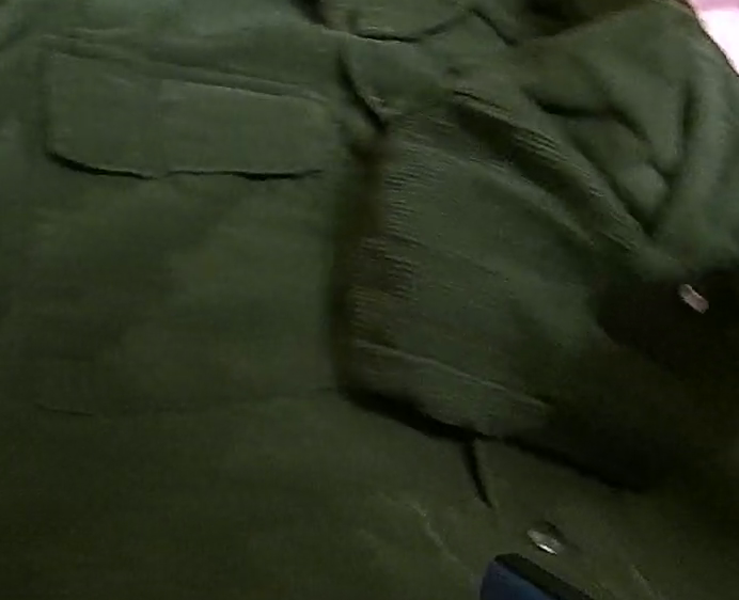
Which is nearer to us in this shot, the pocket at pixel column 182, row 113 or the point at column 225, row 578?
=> It's the point at column 225, row 578.
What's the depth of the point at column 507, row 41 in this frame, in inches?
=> Somewhere near 18.1 inches.
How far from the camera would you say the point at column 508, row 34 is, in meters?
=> It's roughly 0.459 meters from the lens.
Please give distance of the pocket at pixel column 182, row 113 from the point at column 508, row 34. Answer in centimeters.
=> Around 21.7 centimeters, point to point.
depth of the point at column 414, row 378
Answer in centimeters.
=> Maybe 28.0 centimeters.
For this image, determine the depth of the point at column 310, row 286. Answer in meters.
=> The point at column 310, row 286 sits about 0.314 meters away.
